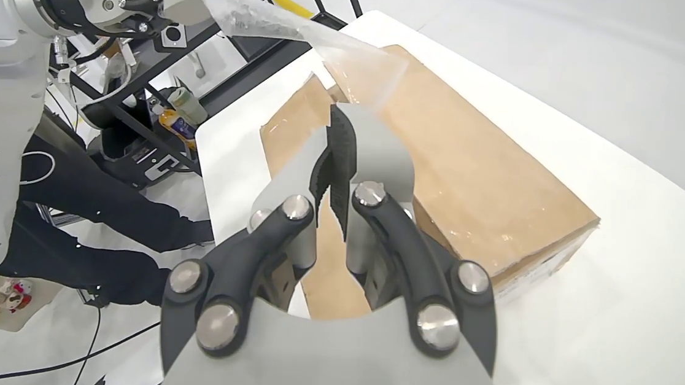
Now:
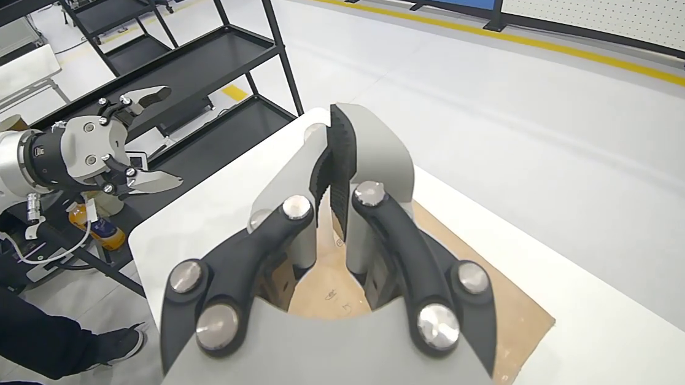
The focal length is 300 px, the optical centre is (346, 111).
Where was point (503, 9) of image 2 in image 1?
out of view
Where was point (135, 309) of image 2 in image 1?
hidden
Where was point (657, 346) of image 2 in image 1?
out of view
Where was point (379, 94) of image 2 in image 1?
[464, 9]
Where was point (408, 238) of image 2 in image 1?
on the gripper
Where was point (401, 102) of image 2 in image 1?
[490, 17]
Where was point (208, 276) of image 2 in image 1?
on the gripper
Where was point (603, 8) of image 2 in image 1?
out of view
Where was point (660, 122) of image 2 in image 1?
out of view
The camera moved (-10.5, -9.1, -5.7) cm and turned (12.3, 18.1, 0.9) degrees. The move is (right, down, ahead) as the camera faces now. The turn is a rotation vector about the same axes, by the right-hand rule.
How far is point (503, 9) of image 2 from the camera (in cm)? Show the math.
In image 1: out of view, so can't triangulate
Estimated depth ≈ 216.4 cm
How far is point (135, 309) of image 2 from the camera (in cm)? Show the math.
In image 1: hidden, so can't triangulate
Estimated depth ≈ 114.3 cm
